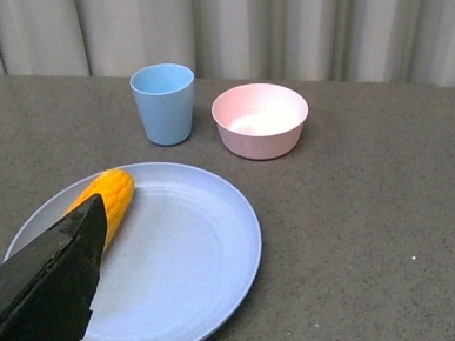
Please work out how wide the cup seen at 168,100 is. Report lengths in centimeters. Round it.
Best guess: 7 cm.
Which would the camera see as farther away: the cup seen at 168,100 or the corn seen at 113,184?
That's the cup.
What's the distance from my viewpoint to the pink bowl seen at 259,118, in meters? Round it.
Close to 0.64 m.
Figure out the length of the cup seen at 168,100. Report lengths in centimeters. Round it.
Approximately 11 cm.
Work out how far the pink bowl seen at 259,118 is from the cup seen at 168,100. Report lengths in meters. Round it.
About 0.14 m apart.
